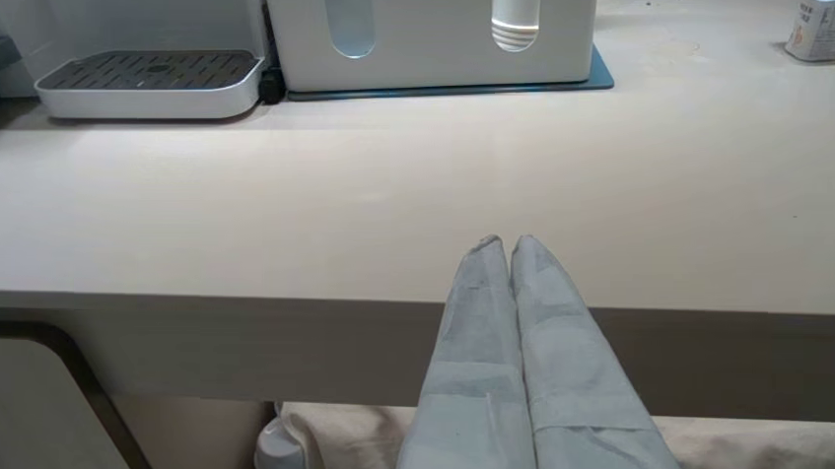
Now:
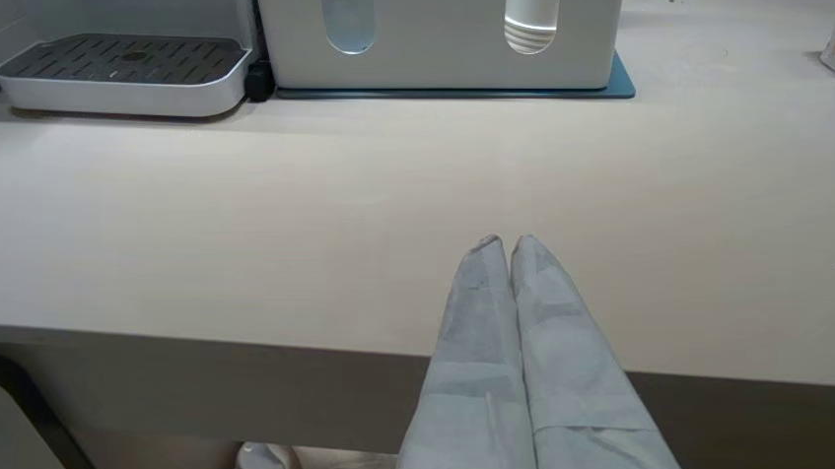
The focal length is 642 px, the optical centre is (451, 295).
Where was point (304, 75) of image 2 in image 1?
[312, 79]
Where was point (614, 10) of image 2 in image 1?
[590, 8]
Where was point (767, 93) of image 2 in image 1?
[735, 79]
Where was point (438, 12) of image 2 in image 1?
[431, 17]
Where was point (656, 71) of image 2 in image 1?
[633, 64]
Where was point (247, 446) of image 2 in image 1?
[268, 429]
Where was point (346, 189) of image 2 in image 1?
[354, 174]
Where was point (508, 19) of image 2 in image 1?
[494, 21]
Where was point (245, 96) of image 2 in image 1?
[260, 99]
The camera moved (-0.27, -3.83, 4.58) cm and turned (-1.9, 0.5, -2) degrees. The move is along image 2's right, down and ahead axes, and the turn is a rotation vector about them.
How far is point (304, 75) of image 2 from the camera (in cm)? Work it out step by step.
In image 1: (312, 79)
Lens distortion: small
With the camera's turn undone = (312, 79) rotated by (1.9, -0.5, 2) degrees = (313, 50)
Parallax in y = 50 - 75 = -25 px
Pixels from centre = 50 - 295 = -245 px
Depth = (focal length * move down - pixels from centre * move ahead) / parallax = (642 * (-3.83) - (-245) * 4.58) / (-25) = (-2458.86 - (-1122.1)) / (-25) = -1336.76 / (-25) = 53.5 cm
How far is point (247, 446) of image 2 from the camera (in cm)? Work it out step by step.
In image 1: (268, 429)
Lens distortion: small
With the camera's turn undone = (268, 429) rotated by (1.9, -0.5, 2) degrees = (259, 401)
Parallax in y = 401 - 446 = -45 px
Pixels from centre = 401 - 295 = 106 px
Depth = (focal length * move down - pixels from centre * move ahead) / parallax = (642 * (-3.83) - 106 * 4.58) / (-45) = (-2458.86 - 485.48) / (-45) = -2944.34 / (-45) = 65.4 cm
